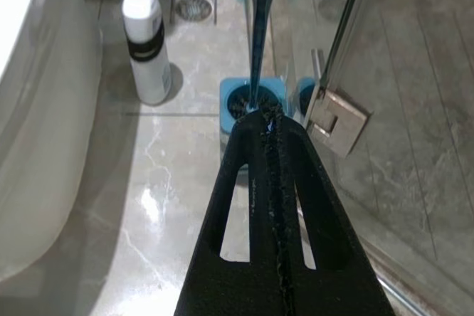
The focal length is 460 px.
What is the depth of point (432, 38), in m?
0.365
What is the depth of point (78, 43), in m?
0.735
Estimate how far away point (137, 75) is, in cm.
76.9
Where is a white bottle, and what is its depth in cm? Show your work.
Pixel: (142, 14)
Opposite edges: (128, 39), (163, 33)
Span in pixels = √((163 − 128)² + (39 − 33)²) = 36 px
Real span ≈ 5.6 cm
Depth = focal length × real span / span in pixels = 460 × 5.6 / 36 = 71.6 cm
